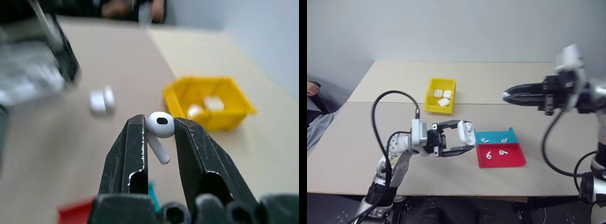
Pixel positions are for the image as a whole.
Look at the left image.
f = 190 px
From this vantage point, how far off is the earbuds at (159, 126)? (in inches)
3.7 inches
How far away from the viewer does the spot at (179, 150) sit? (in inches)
3.3 inches
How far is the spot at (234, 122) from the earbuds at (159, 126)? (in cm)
33.9 centimeters
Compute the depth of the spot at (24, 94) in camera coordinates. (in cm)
13.5 centimeters
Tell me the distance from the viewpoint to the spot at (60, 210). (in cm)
24.1 centimeters
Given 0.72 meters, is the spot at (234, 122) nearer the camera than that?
yes
